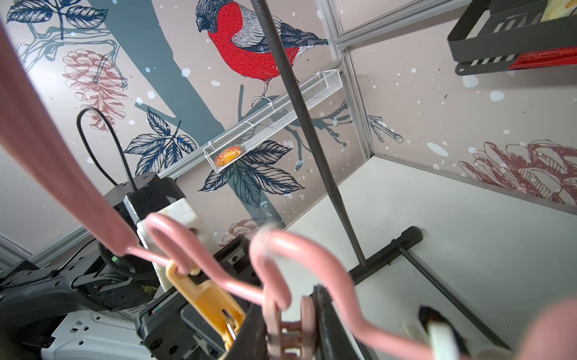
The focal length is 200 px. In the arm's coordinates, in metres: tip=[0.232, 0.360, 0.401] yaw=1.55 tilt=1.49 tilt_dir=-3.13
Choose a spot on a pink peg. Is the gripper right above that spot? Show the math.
Pink peg: pixel (308, 327)
Spot straight below the gripper: (290, 293)
Error right in the image ≈ 0.009 m
Error up in the image ≈ -0.017 m
Image right, in the arm's axes = (cos(yaw), sin(yaw)) = (cos(1.55), sin(1.55)) = (0.021, 1.000)
Image up, in the arm's axes = (-sin(yaw), cos(yaw)) = (-1.000, 0.021)
Move = error right · image right + error up · image up = 0.009 · (0.021, 1.000) + (-0.017) · (-1.000, 0.021) = (0.017, 0.009) m
Goal = tip + move = (0.232, 0.360) + (0.017, 0.009) = (0.249, 0.369) m
Distance to move = √(0.017² + 0.009²) = 0.019 m
Lined up (within 0.02 m)? 0.019 < 0.02, so yes
